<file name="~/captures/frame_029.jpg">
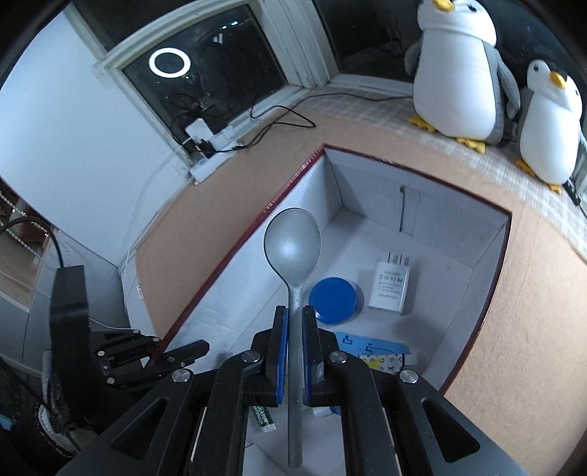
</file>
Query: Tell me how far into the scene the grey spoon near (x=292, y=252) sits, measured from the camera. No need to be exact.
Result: 13 cm
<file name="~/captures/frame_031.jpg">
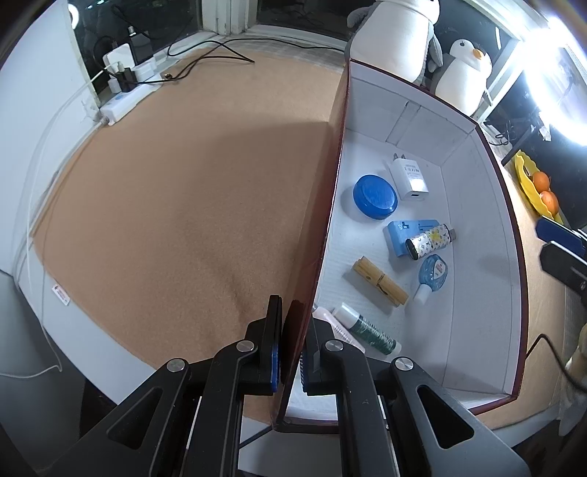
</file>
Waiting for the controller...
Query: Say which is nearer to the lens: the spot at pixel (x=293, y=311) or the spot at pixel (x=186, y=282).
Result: the spot at pixel (x=293, y=311)
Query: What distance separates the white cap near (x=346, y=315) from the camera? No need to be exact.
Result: 16 cm
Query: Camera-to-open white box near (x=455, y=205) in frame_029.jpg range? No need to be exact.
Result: 15 cm
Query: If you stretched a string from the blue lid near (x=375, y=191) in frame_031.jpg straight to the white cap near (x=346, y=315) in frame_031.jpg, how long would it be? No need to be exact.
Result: 13 cm
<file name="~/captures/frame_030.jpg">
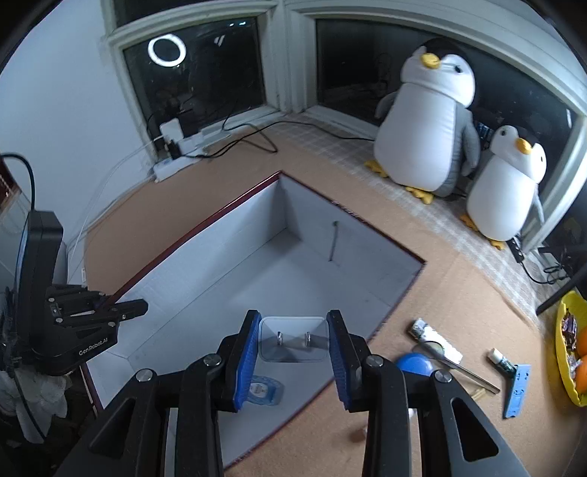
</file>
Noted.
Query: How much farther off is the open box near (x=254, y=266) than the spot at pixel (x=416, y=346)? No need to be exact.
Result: 8 cm
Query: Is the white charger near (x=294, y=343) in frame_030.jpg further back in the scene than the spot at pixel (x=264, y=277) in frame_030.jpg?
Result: no
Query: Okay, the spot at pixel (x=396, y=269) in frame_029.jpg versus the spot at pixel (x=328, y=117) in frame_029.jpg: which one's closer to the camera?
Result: the spot at pixel (x=396, y=269) in frame_029.jpg
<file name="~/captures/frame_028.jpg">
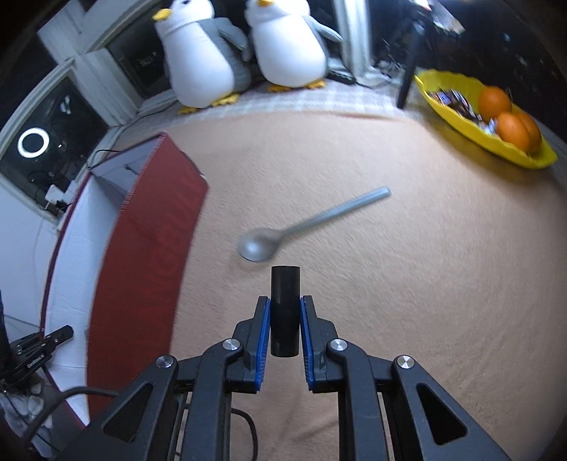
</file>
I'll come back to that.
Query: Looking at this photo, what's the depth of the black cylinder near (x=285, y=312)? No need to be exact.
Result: 11 cm
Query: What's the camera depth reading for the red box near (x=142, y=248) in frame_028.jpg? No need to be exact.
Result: 17 cm
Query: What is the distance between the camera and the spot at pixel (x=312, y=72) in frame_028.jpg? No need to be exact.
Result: 29 cm
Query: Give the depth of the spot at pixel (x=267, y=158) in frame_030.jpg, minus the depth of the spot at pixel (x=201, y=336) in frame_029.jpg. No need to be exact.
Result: 27 cm
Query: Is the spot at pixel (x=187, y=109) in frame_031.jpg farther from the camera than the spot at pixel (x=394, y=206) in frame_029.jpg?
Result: yes
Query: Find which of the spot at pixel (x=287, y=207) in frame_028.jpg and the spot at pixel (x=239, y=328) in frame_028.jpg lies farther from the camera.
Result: the spot at pixel (x=287, y=207) in frame_028.jpg
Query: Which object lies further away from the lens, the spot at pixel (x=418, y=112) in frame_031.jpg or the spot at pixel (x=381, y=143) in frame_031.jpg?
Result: the spot at pixel (x=381, y=143) in frame_031.jpg
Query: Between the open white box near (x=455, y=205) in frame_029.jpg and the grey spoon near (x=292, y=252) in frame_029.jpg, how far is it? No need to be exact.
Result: 15 cm
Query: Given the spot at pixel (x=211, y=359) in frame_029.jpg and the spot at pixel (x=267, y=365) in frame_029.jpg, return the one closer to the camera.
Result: the spot at pixel (x=267, y=365) in frame_029.jpg
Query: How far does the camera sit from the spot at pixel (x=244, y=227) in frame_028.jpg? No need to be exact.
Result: 23 cm
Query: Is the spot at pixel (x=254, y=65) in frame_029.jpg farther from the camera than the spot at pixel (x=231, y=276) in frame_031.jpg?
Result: yes
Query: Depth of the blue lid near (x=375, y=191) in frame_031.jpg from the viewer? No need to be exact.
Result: 22 cm
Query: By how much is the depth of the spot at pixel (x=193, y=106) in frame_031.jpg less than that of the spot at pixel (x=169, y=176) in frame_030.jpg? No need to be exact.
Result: 21 cm
